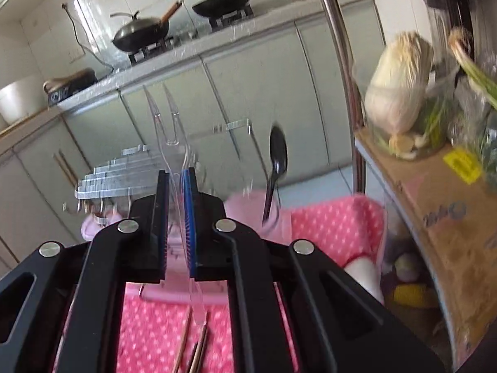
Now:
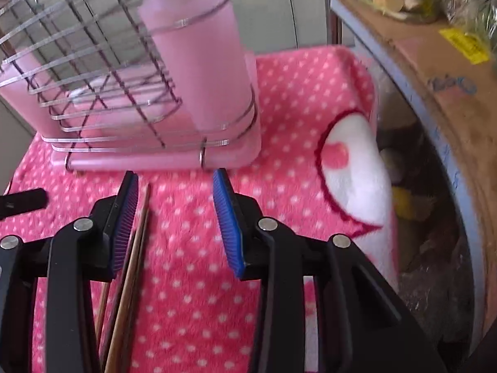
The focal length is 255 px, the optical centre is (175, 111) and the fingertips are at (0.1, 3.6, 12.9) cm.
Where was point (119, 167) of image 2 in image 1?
[183, 300]
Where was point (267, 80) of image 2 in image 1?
[299, 232]
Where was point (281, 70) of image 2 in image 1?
[311, 224]
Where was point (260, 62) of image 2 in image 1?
[294, 216]
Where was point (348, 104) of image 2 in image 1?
[357, 249]
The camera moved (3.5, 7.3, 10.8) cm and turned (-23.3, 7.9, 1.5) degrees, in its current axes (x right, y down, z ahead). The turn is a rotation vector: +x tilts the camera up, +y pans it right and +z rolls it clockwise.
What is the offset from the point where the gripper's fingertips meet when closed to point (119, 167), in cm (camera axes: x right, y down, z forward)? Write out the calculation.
In image 1: (183, 300)
Lens distortion: too large to triangulate
Estimated depth ≈ 26.5 cm
Right of the camera ≈ -6.0 cm
Down from the camera ≈ 6.0 cm
From the fingertips = (right, down, depth) - fingertips = (-6.0, 6.0, 26.5) - (0.1, 3.6, 12.9) = (-6.1, 2.4, 13.6) cm
Would closing now pinch that exact spot? no
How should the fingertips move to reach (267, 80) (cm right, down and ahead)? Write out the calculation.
In image 1: (299, 232)
Lens distortion: too large to triangulate
Estimated depth ≈ 29.9 cm
Right of the camera ≈ 11.4 cm
Down from the camera ≈ -3.9 cm
From the fingertips = (right, down, depth) - fingertips = (11.4, -3.9, 29.9) - (0.1, 3.6, 12.9) = (11.3, -7.5, 17.0) cm
Would closing now pinch that exact spot? no
